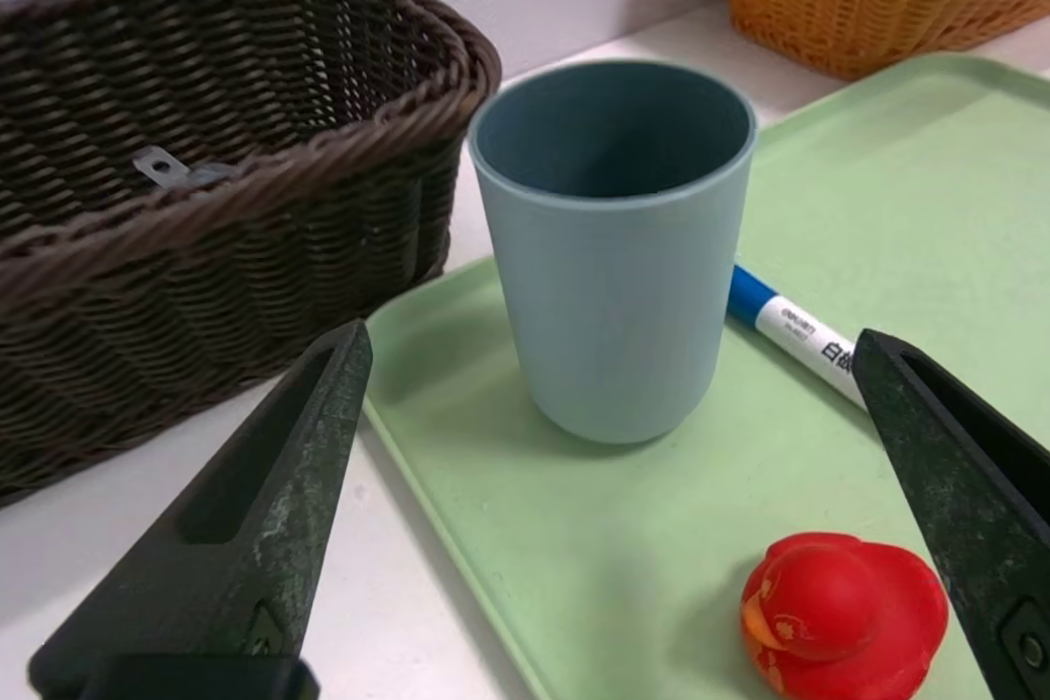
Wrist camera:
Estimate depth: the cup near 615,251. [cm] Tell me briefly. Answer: Close to 15cm.
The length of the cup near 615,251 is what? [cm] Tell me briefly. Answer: Approximately 12cm.
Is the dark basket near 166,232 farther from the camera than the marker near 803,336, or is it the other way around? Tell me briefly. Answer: The marker is the farther one.
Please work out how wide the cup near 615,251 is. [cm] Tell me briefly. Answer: Around 7cm across.
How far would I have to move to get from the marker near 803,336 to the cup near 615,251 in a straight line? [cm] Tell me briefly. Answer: Looks like 11cm.
